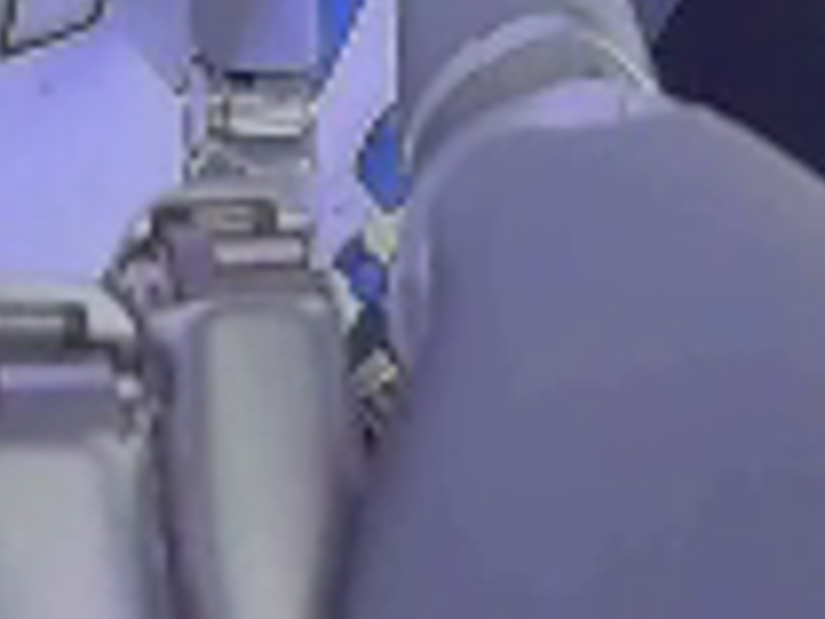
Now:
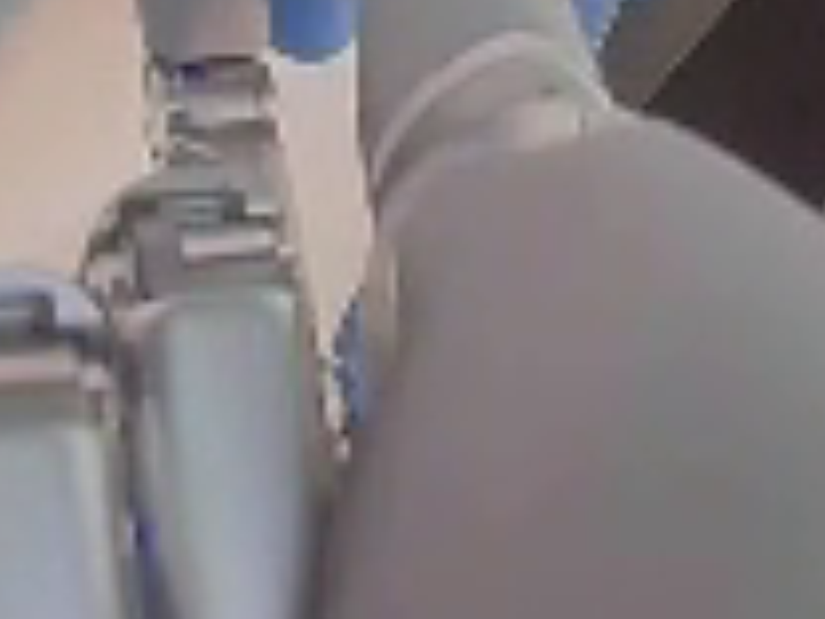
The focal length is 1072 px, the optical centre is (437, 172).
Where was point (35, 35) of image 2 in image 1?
out of view
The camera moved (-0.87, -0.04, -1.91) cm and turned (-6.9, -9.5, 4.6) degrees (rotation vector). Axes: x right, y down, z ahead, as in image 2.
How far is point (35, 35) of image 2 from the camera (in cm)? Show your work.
In image 1: out of view, so can't triangulate
Depth ≈ 14.8 cm
